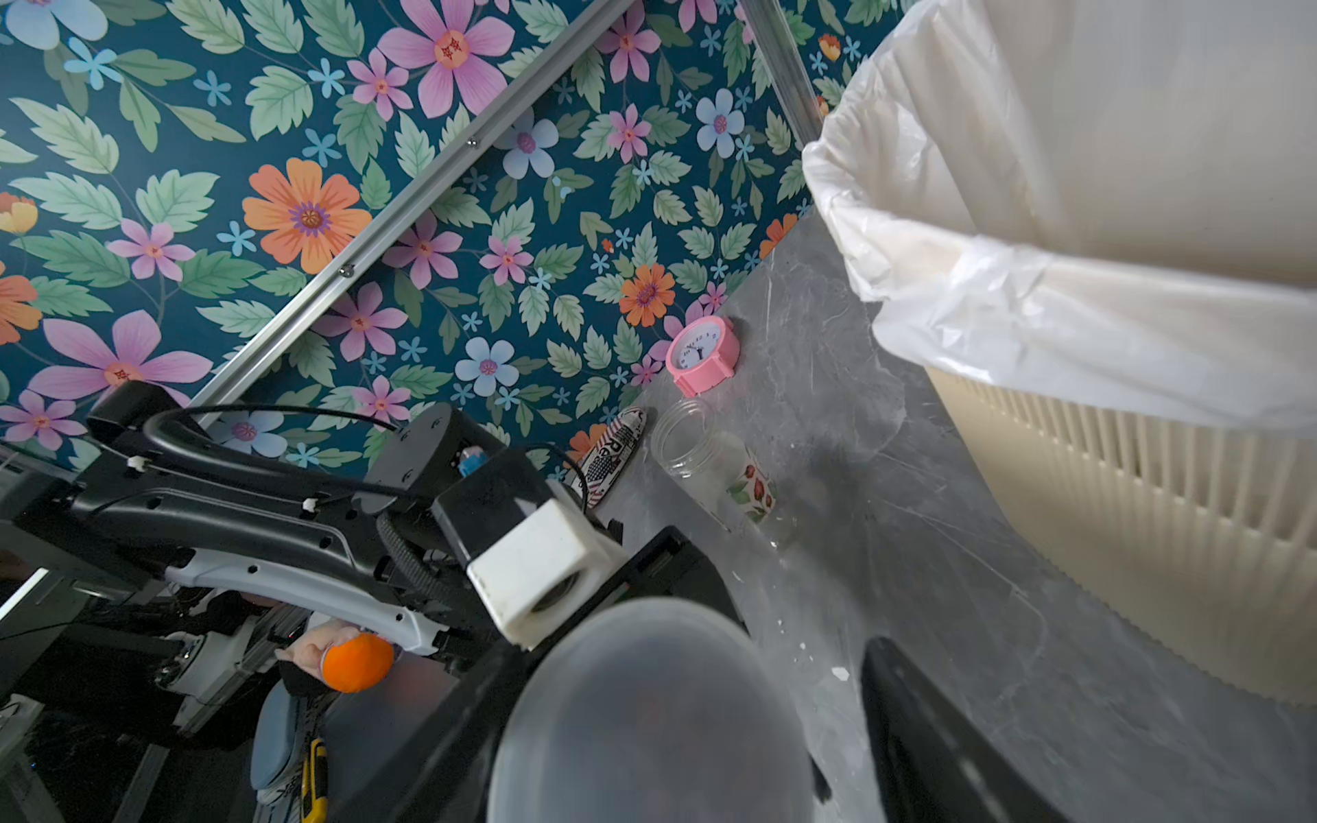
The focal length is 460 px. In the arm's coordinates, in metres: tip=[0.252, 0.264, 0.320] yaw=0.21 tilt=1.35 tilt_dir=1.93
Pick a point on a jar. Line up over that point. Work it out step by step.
Jar: pixel (706, 458)
Where the gripper would land: below the image
Error right in the image ≈ -0.083 m
Error up in the image ≈ 0.212 m
Image right, in the arm's axes = (cos(yaw), sin(yaw)) = (cos(0.21), sin(0.21)) = (0.978, 0.208)
Image up, in the arm's axes = (-sin(yaw), cos(yaw)) = (-0.208, 0.978)
Move = error right · image right + error up · image up = -0.083 · (0.978, 0.208) + 0.212 · (-0.208, 0.978) = (-0.125, 0.190) m
Target = tip + move = (0.252, 0.264) + (-0.125, 0.190) = (0.127, 0.454) m
Distance to move = √((-0.125)² + 0.190²) = 0.227 m
Already lined up (within 0.02 m)? 0.227 ≥ 0.02, so no
